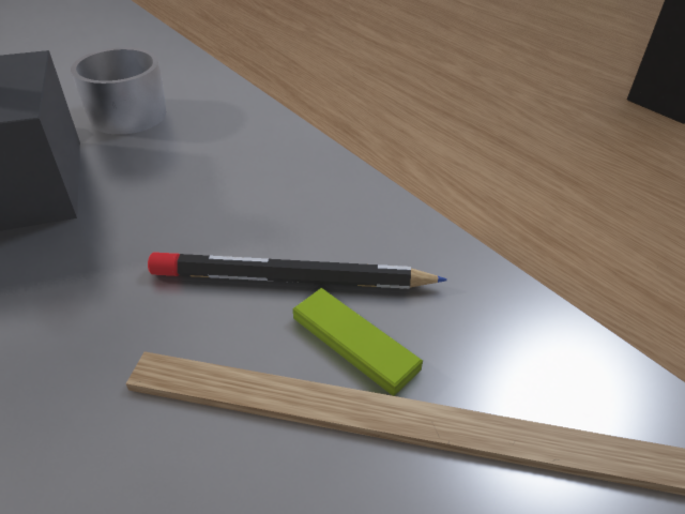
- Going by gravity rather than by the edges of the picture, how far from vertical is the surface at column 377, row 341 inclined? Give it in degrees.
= 90
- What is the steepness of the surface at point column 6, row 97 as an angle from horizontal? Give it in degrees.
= 0
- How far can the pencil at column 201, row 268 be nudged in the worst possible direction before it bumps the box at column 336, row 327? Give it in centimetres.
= 0.6
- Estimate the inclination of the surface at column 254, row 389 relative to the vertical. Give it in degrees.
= 90
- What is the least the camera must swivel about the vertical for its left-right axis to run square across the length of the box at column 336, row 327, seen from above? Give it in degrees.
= 47
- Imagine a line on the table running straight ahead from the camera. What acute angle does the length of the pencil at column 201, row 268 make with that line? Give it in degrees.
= 87
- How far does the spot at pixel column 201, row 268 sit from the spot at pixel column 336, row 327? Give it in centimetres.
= 7.1
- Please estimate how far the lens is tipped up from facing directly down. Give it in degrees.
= 48
